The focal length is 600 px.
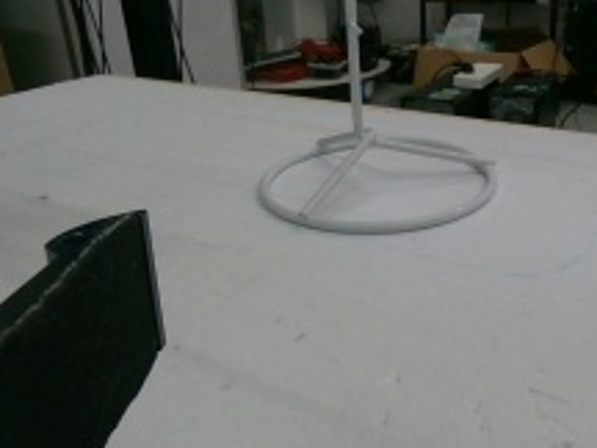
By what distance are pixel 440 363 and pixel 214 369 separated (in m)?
0.077

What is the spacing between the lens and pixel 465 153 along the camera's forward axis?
14.26 inches

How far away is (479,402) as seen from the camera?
0.588 ft

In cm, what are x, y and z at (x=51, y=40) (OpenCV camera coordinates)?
(-69.3, -52.3, 178.9)

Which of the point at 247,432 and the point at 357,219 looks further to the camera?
the point at 357,219

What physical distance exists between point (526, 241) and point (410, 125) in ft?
0.655

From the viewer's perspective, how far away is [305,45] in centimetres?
249.3

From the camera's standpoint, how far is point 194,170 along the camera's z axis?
397mm

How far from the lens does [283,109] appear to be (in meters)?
0.522

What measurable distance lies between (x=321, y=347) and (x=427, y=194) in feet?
0.467

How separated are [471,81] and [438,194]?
1622mm

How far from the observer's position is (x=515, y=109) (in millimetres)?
1765

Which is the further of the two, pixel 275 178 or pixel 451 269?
pixel 275 178

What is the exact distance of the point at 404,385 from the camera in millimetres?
190

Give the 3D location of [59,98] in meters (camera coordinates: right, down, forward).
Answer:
(-0.235, -0.126, 0.629)

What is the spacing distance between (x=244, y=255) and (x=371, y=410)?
0.120m

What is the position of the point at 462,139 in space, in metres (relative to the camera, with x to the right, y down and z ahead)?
(0.116, -0.059, 0.410)

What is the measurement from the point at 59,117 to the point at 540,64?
195.9cm

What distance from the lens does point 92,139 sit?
48.2cm

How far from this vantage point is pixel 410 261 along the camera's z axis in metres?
0.262

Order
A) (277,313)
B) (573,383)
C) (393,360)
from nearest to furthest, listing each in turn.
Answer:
(573,383)
(393,360)
(277,313)

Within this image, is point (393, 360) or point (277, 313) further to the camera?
point (277, 313)

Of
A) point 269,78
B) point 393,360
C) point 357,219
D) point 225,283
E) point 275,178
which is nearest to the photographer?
point 393,360
